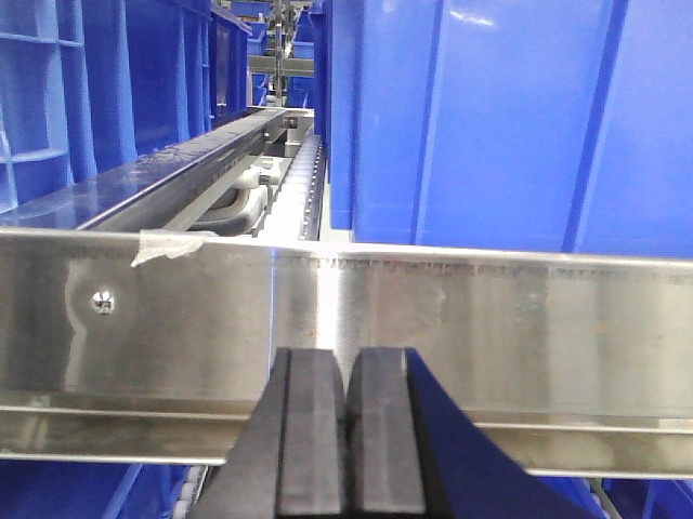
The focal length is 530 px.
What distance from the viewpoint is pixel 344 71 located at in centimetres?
24.4

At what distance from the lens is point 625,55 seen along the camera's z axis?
0.678 feet

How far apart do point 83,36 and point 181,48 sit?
19.9 cm

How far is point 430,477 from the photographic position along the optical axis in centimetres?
7.6

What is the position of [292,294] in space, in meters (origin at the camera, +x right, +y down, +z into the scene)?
(-0.020, 0.020, 0.204)

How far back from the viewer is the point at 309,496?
74mm

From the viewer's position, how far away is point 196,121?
555mm

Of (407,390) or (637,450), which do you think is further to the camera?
(637,450)

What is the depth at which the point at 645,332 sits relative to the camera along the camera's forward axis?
0.221 meters

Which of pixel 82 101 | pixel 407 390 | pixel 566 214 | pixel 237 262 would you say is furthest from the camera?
pixel 82 101

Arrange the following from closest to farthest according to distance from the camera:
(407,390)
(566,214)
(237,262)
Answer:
(407,390) → (237,262) → (566,214)

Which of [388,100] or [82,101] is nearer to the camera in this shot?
[388,100]

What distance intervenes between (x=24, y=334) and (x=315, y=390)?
15.6 cm

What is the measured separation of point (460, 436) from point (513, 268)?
0.132 meters

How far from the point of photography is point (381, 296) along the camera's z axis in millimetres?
206

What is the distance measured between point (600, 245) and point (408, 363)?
164mm

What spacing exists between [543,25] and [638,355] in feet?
0.456

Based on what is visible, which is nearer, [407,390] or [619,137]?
[407,390]

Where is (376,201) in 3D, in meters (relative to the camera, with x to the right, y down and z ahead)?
(0.013, -0.018, 0.231)

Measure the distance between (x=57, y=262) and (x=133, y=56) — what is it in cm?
24.2

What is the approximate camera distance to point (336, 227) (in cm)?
26.4

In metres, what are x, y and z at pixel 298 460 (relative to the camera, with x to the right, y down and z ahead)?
(-0.007, 0.033, 0.080)

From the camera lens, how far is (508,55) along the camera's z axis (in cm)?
20.9
